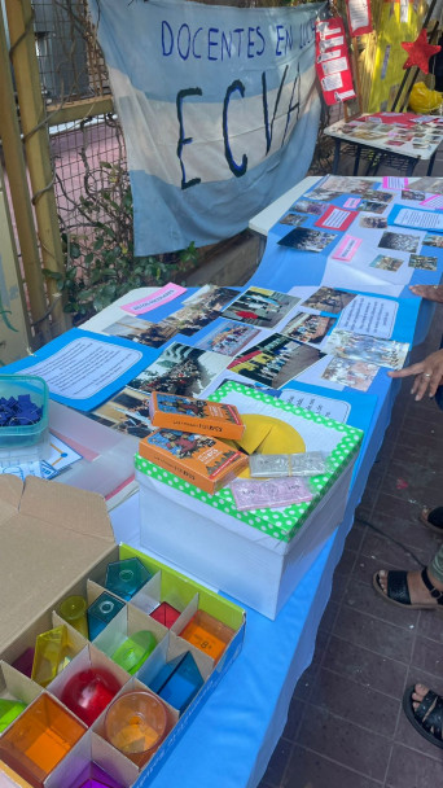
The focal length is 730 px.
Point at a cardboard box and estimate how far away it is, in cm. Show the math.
Position in the image: (250, 534)
Endpoints: (170, 560), (359, 446)
Apparent span = √((359 − 170)² + (560 − 446)²) = 221 px
True span ≈ 27.5 cm
Depth = focal length × true span ÷ apparent span = 730 × 27.5 ÷ 221 = 90.8 cm
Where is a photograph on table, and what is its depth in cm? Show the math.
Position in the image: (180, 371)
Endpoints: (127, 384), (228, 359)
Apparent span = √((228 − 127)² + (384 − 359)²) = 104 px
True span ≈ 19.6 cm
Depth = focal length × true span ÷ apparent span = 730 × 19.6 ÷ 104 = 137.6 cm
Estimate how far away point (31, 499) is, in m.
0.915
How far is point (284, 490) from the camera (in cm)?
88.0
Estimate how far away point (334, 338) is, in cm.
149.9
